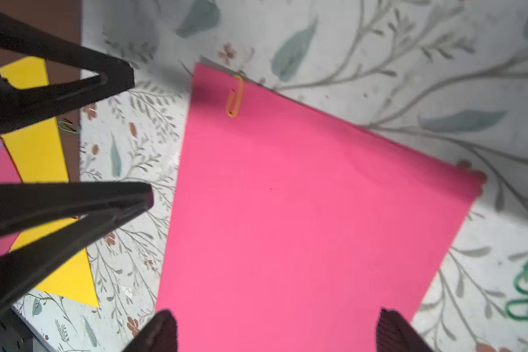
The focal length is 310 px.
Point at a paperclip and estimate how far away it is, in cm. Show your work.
Location: (234, 103)
Edge pixels: (230, 117), (241, 76)
Size in the image = sqrt((241 - 230)^2 + (117 - 76)^2) = 42 px
Real size: about 2.2 cm
Distance from the camera = focal length * real size / size in the image = 310 * 2.2 / 42 = 16.2 cm
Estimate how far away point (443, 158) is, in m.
0.127
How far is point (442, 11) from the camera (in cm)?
11.8
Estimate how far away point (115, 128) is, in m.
0.221
